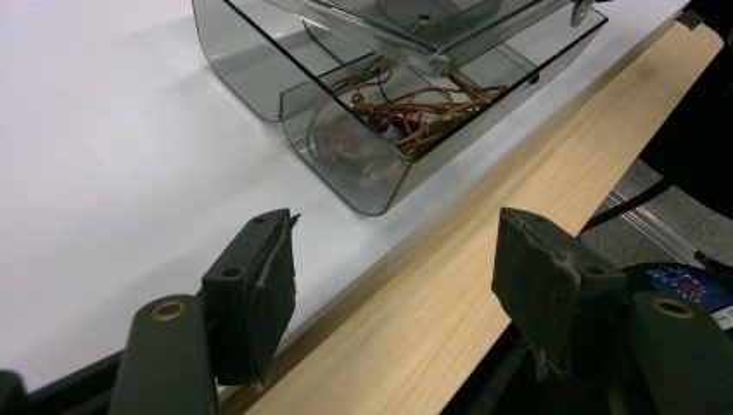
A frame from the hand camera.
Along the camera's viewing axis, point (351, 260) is 6 in out.
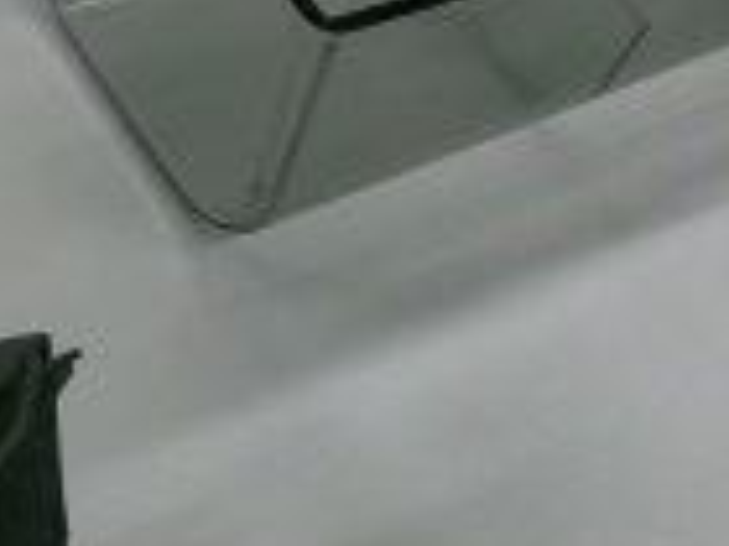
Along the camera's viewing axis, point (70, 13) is 6 in out.
